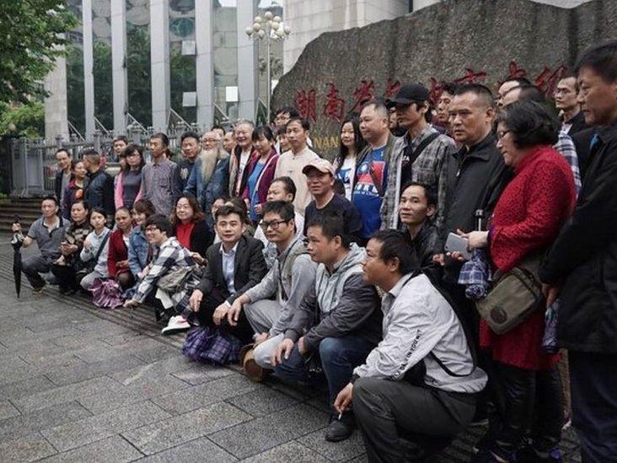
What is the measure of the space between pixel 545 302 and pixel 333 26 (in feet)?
53.7

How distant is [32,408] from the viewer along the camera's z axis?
3665mm

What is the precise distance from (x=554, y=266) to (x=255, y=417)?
1945 millimetres

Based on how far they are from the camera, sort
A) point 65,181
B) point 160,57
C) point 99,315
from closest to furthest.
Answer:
point 99,315
point 65,181
point 160,57

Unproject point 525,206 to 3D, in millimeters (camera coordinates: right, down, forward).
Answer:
(895, -104, 2463)

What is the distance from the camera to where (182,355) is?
181 inches

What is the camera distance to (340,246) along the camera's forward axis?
3379 mm

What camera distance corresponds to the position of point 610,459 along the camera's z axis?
7.00 ft

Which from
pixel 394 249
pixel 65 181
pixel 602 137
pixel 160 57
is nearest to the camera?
pixel 602 137

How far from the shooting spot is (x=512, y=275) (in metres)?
2.47

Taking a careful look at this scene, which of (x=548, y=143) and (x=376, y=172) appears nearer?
(x=548, y=143)

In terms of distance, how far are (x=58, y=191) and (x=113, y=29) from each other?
1095 inches

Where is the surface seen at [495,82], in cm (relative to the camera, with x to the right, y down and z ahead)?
(222, -177, 709)

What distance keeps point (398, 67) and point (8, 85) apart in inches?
431

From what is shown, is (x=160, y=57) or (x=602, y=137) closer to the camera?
(x=602, y=137)

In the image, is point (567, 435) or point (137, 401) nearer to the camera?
point (567, 435)

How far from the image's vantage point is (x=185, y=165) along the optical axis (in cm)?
685

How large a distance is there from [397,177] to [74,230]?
4.63 m

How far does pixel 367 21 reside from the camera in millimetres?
18641

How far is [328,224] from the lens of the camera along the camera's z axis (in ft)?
10.9

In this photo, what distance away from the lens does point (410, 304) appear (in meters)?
2.65

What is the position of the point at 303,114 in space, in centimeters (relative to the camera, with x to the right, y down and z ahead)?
(-9, -183, 930)

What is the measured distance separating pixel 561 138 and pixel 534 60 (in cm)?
467
